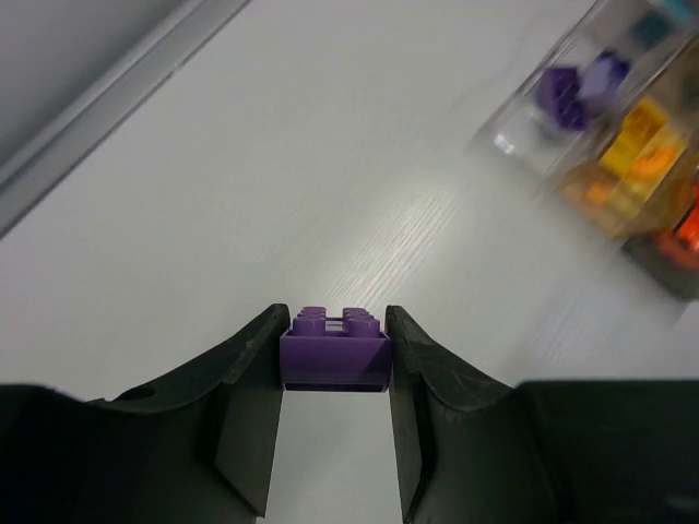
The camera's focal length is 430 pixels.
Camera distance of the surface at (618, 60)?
15.7 inches.
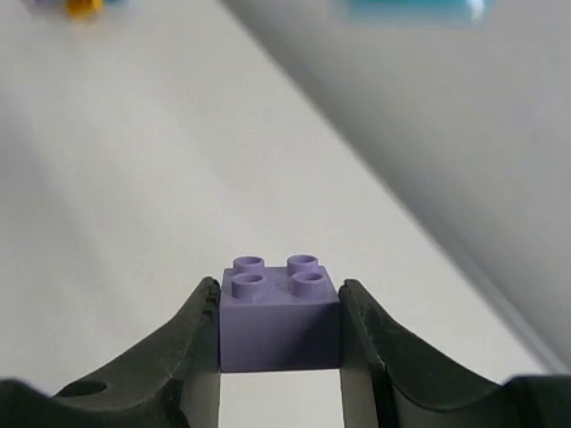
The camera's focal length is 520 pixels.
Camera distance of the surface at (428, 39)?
22.1 inches.
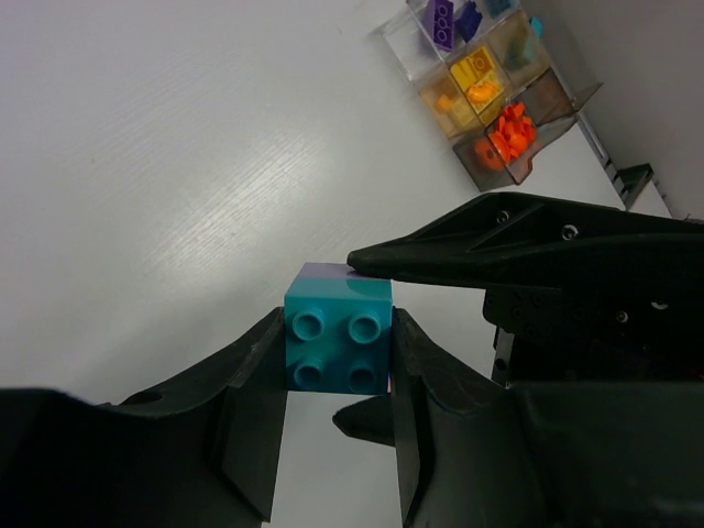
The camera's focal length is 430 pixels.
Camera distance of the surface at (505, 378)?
8.1 inches.
